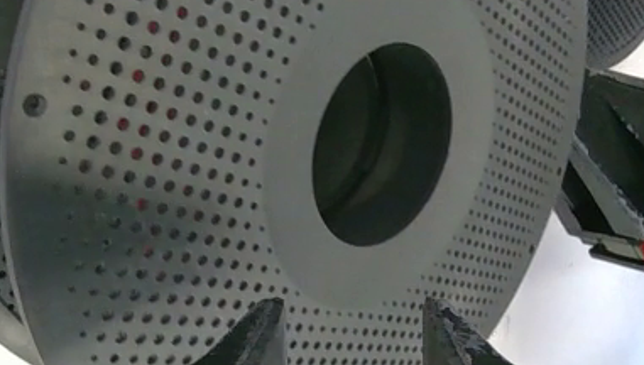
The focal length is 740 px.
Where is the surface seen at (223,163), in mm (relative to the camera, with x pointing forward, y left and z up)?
(160, 22, 4)

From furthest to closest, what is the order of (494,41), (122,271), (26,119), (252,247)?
(494,41), (252,247), (122,271), (26,119)

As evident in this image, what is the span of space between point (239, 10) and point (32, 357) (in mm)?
123

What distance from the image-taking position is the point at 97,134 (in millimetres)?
138

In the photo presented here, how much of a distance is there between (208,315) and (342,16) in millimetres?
77

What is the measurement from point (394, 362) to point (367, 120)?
0.075 m

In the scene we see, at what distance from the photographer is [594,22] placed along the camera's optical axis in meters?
0.393

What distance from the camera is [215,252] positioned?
0.542ft

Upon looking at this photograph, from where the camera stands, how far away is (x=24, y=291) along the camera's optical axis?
0.134 meters

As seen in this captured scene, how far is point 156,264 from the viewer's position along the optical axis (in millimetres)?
155

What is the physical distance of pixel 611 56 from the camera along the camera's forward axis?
41.5cm

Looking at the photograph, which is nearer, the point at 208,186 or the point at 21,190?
the point at 21,190

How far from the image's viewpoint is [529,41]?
229 millimetres

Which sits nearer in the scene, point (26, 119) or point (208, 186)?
point (26, 119)

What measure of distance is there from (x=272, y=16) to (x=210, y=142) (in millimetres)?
31

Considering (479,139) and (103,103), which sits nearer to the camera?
(103,103)

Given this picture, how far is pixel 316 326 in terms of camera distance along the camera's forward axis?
195 mm

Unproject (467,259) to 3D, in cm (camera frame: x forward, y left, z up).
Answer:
(24.0, -4.8, -2.6)

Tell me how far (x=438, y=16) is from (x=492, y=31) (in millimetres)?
26

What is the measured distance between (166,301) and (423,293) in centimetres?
9.5

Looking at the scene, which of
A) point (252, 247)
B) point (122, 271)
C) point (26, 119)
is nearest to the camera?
point (26, 119)

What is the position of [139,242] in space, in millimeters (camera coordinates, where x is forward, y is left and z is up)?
(151, 38, -13)

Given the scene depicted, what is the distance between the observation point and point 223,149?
0.159 metres
